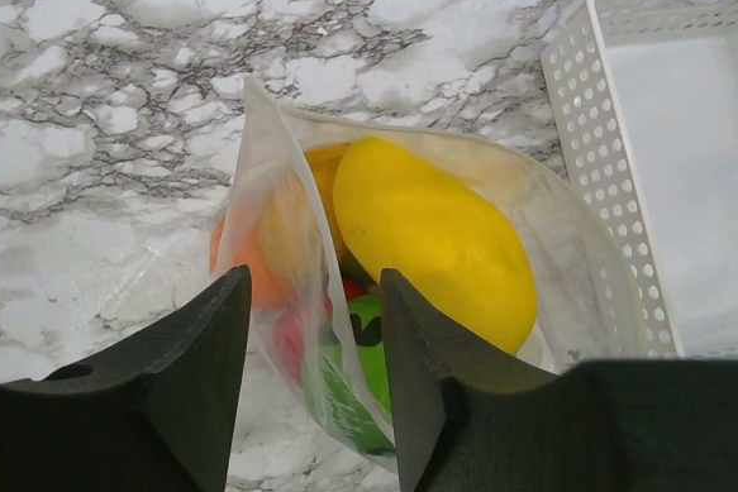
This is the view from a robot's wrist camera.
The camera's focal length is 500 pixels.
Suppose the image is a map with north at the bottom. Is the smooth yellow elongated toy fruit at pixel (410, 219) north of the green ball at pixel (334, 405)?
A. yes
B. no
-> B
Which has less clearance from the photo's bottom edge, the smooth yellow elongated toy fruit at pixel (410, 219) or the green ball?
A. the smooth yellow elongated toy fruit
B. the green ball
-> B
